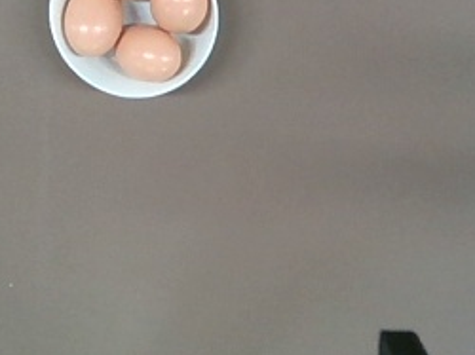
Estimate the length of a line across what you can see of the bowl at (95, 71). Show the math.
Physical size ~ 12.0 cm
Opposite edges: (50, 15), (217, 15)
Size in pixels = 217 - 50 = 167 px
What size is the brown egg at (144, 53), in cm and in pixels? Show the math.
Physical size ~ 4.6 cm
Opposite edges: (116, 53), (181, 53)
Size in pixels = 181 - 116 = 65 px
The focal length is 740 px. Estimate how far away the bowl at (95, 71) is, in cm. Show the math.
Depth = focal length * physical size / size in pixels = 740 * 12.0 / 167 = 53.2 cm
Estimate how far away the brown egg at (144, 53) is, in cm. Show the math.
Depth = focal length * physical size / size in pixels = 740 * 4.6 / 65 = 52.4 cm
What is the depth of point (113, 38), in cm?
52.8
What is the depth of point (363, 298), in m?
0.64
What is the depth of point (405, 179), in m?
0.61
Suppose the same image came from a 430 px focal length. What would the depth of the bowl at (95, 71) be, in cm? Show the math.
Depth = focal length * physical size / size in pixels = 430 * 12.0 / 167 = 30.9 cm
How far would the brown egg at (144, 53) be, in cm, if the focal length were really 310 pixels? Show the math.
Depth = focal length * physical size / size in pixels = 310 * 4.6 / 65 = 21.9 cm
